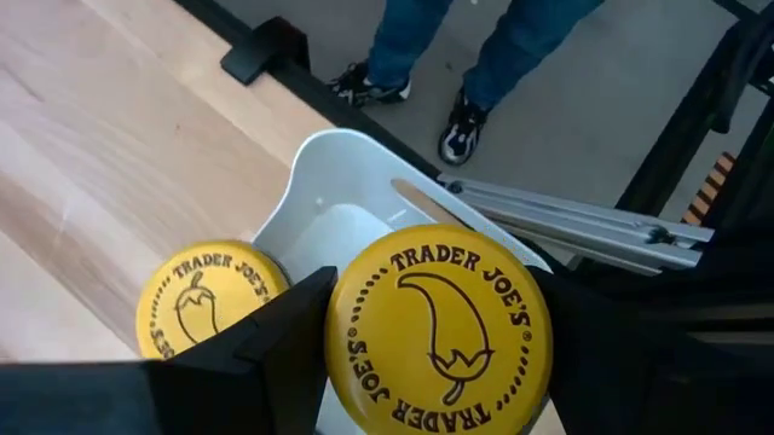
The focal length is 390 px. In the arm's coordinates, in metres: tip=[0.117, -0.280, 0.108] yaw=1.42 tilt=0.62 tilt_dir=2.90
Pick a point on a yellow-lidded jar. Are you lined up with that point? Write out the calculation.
Yellow-lidded jar: at (438, 329)
Where the gripper would land if lowered straight down: (426, 289)
Gap right in the picture ≈ -0.002 m
Gap up in the picture ≈ -0.010 m
Picture right, in the arm's axes = (cos(yaw), sin(yaw)) = (cos(1.42), sin(1.42)) = (0.150, 0.989)
Picture up, in the arm's axes = (-sin(yaw), cos(yaw)) = (-0.989, 0.150)
Move = gap right * picture right + gap up * picture up = -0.002 * (0.150, 0.989) + (-0.010) * (-0.989, 0.150) = (0.010, -0.003) m
New position = tip + move = (0.117, -0.280) + (0.010, -0.003) = (0.127, -0.283) m
Distance to move = sqrt(0.010^2 + (-0.003)^2) = 0.010 m
Lined up (within 0.02 m)? 0.010 < 0.02, so yes
